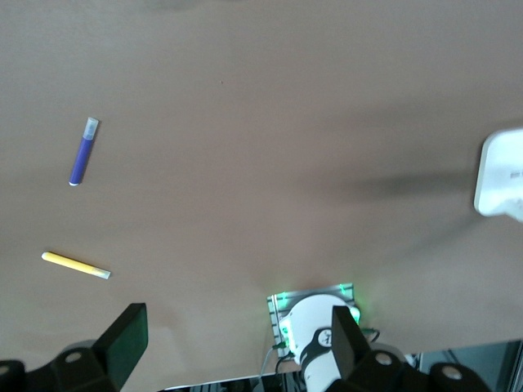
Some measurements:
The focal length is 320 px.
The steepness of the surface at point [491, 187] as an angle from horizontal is 1 degree.
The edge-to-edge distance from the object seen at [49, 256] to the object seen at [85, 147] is 16.8 centimeters.
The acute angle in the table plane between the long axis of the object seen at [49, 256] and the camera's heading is 60 degrees.
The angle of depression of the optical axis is 65 degrees.
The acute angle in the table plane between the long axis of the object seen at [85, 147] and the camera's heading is 32 degrees.
